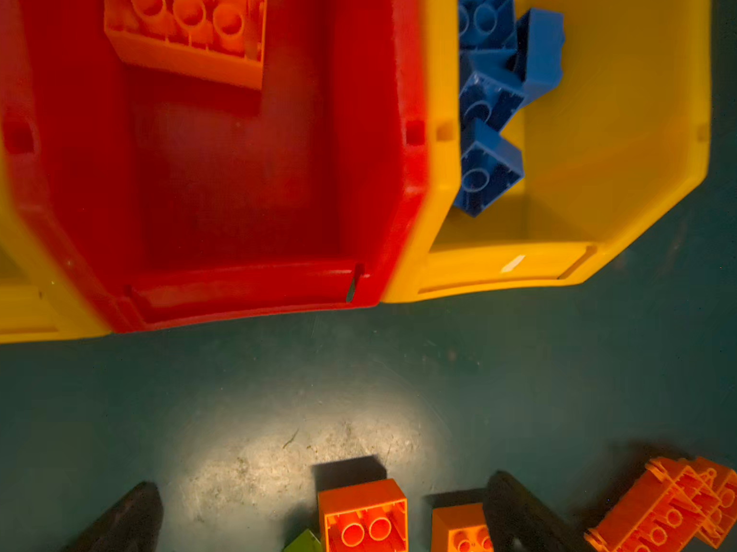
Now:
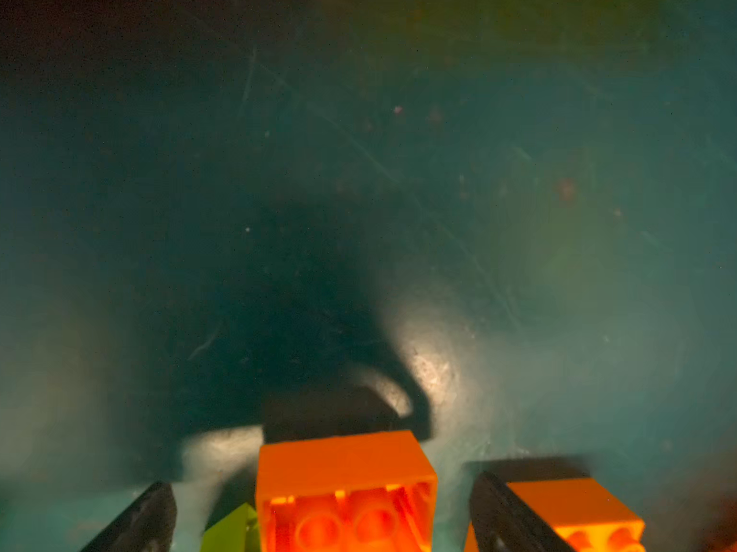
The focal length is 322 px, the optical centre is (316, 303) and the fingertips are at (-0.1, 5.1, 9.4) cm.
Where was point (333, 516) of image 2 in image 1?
[359, 524]
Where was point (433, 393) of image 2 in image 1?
[402, 458]
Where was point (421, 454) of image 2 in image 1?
[398, 488]
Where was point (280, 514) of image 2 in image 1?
[333, 525]
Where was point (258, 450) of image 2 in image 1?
[314, 495]
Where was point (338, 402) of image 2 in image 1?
[355, 466]
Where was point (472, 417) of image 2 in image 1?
[423, 471]
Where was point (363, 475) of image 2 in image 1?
[372, 500]
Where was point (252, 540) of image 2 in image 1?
[316, 548]
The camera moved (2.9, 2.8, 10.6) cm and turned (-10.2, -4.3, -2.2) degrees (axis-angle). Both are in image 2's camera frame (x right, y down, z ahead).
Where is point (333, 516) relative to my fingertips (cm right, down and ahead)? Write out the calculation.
Same point in image 1: (359, 524)
Lens distortion: small, but non-square pixels can throw off triangulation
Depth by eye: about 8.8 cm
Right of the camera: about 0.5 cm
Down from the camera: about 5.4 cm
From the fingertips = (right, down, depth) - fingertips = (0.5, 5.4, 8.8) - (-0.1, 5.1, 9.4) = (0.6, 0.3, -0.6) cm
Would closing now pinch that exact spot? yes
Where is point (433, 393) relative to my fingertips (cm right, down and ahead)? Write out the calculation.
Same point in image 1: (402, 458)
Lens distortion: small, but non-square pixels can throw off triangulation
Depth by eye: about 10.5 cm
Right of the camera: about 3.8 cm
Down from the camera: about 2.7 cm
From the fingertips = (right, down, depth) - fingertips = (3.8, 2.7, 10.5) - (-0.1, 5.1, 9.4) = (3.9, -2.4, 1.1) cm
Would closing now pinch that exact spot? no
